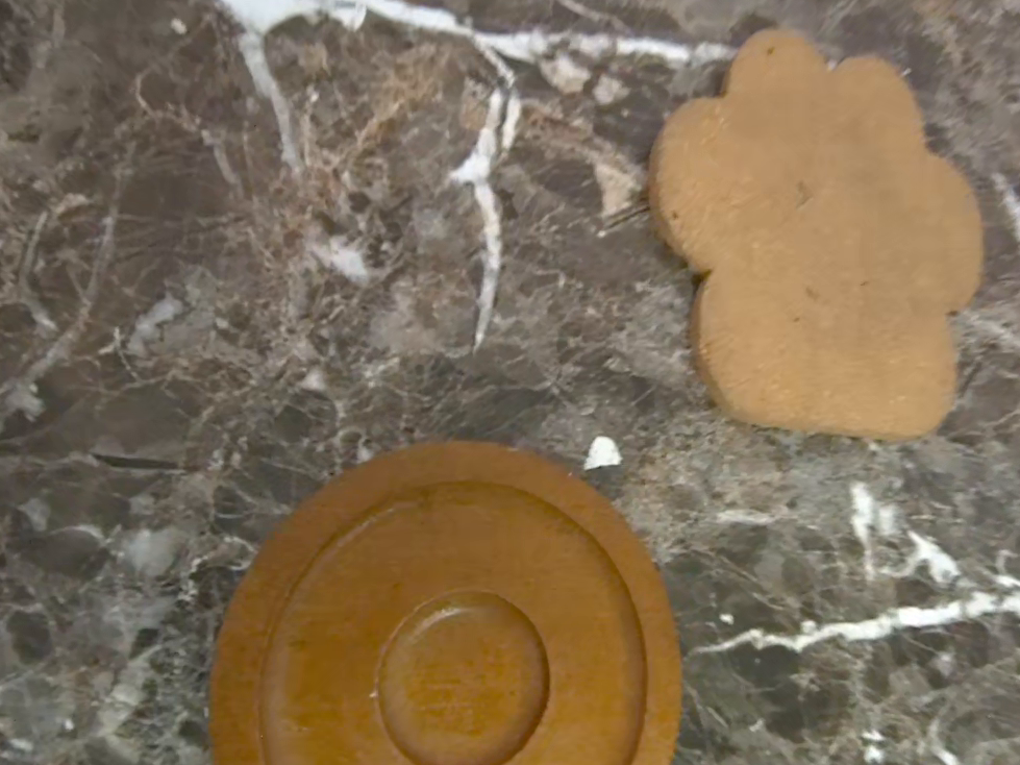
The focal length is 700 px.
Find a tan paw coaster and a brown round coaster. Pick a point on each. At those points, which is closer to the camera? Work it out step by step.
Tan paw coaster: at (809, 205), depth ~ 21.8 cm
Brown round coaster: at (447, 648), depth ~ 16.8 cm
Comparison: 16.8 < 21.8
Answer: brown round coaster
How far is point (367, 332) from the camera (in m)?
0.180
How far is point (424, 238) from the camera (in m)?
0.187
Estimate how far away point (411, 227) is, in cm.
18.7
